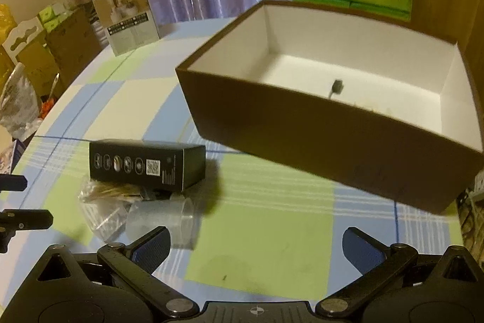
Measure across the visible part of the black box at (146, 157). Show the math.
Actual size ~ 4.9 cm
Edges: (145, 187), (148, 141)
Size in pixels = sqrt((148 - 145)**2 + (187 - 141)**2) = 46 px
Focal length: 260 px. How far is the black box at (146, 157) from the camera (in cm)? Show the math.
Depth = focal length * actual size / size in pixels = 260 * 4.9 / 46 = 27.7 cm
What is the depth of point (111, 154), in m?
0.266
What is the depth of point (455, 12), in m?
0.457
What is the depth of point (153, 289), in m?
0.064
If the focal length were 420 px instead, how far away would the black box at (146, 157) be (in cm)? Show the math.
Depth = focal length * actual size / size in pixels = 420 * 4.9 / 46 = 44.7 cm
